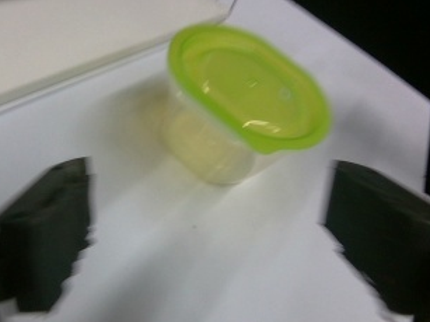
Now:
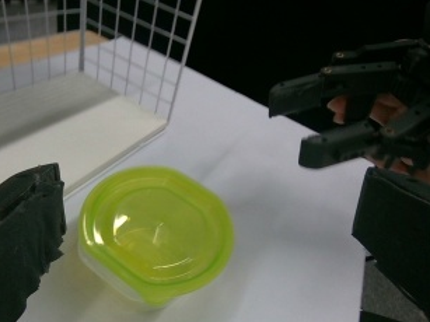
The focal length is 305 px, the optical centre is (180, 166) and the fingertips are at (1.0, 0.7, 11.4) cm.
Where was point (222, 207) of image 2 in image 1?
[313, 86]
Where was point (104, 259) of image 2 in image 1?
[199, 97]
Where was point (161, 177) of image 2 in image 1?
[248, 43]
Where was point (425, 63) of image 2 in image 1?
out of view
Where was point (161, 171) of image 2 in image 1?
[248, 37]
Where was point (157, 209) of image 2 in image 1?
[245, 72]
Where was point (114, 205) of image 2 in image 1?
[200, 56]
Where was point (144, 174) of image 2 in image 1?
[230, 35]
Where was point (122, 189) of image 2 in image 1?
[208, 43]
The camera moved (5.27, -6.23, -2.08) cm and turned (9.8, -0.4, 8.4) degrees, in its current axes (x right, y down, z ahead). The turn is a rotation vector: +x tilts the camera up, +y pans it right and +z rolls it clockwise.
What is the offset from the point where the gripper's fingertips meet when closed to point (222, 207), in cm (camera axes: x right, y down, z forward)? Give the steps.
Same point in image 1: (313, 86)
Lens distortion: small
Corrected for the turn = (313, 86) rotated by (-9.8, 0.4, -8.4) degrees = (302, 122)
Shift in y = 122 − 207 = -85 px
Pixels from centre = 122 − 166 = -44 px
Depth = (focal length × move down − pixels from centre × move ahead) ÷ shift = (305 × (-6.23) − (-44) × (-2.08)) ÷ (-85) = (-1900.15 − 91.52) ÷ (-85) = -1991.67 ÷ (-85) = 23.4 cm
Right of the camera = (x − centre x) × depth ÷ focal length = (222 − 180) × 23.4 ÷ 305 = 3.2 cm
Down from the camera = (y − centre y) × depth ÷ focal length = (207 − 166) × 23.4 ÷ 305 = 3.1 cm
Offset = (right, down, depth) − fingertips = (3.2, 3.1, 23.4) − (1.0, 0.7, 11.4) = (2.2, 2.4, 12.0) cm
Is that point where the fingertips would close? no
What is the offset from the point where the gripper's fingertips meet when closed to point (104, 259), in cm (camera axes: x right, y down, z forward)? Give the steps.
Same point in image 1: (199, 97)
Lens distortion: small
Corrected for the turn = (199, 97) rotated by (-9.8, 0.4, -8.4) degrees = (194, 148)
Shift in y = 148 − 259 = -111 px
Pixels from centre = 148 − 166 = -18 px
Depth = (focal length × move down − pixels from centre × move ahead) ÷ shift = (305 × (-6.23) − (-18) × (-2.08)) ÷ (-111) = (-1900.15 − 37.44) ÷ (-111) = -1937.59 ÷ (-111) = 17.5 cm
Right of the camera = (x − centre x) × depth ÷ focal length = (104 − 180) × 17.5 ÷ 305 = -4.4 cm
Down from the camera = (y − centre y) × depth ÷ focal length = (259 − 166) × 17.5 ÷ 305 = 5.3 cm
Offset = (right, down, depth) − fingertips = (-4.4, 5.3, 17.5) − (1.0, 0.7, 11.4) = (-5.4, 4.6, 6.1) cm
Is that point where the fingertips would close? no
